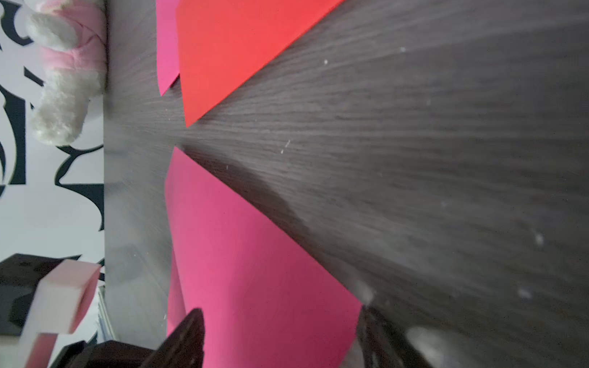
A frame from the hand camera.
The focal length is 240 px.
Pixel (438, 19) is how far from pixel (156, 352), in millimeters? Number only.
129
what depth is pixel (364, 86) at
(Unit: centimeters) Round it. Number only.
9
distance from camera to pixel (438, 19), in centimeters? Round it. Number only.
8
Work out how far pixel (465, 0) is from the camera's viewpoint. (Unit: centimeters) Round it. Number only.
7
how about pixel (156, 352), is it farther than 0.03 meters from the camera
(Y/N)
Y
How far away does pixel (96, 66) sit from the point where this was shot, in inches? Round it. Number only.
17
